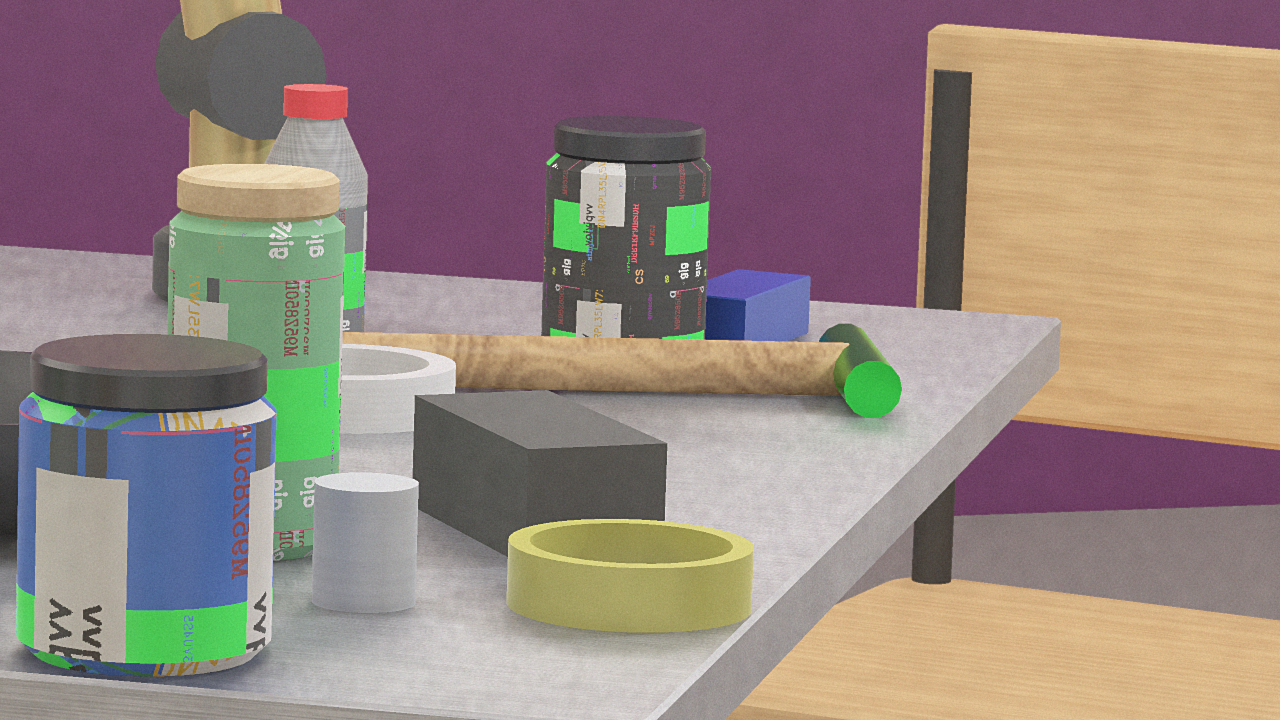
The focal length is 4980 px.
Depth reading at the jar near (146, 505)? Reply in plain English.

Maybe 5.6 ft.

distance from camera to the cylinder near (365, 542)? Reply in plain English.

Close to 6.0 ft.

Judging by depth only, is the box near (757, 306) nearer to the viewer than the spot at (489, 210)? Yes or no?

Yes

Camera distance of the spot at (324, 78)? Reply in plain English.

That's 8.3 ft.

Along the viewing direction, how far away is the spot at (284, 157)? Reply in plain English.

The camera is 7.7 ft from the spot at (284, 157).

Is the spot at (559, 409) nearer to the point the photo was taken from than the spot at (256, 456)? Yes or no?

No

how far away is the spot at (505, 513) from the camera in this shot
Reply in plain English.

The depth is 6.4 ft.

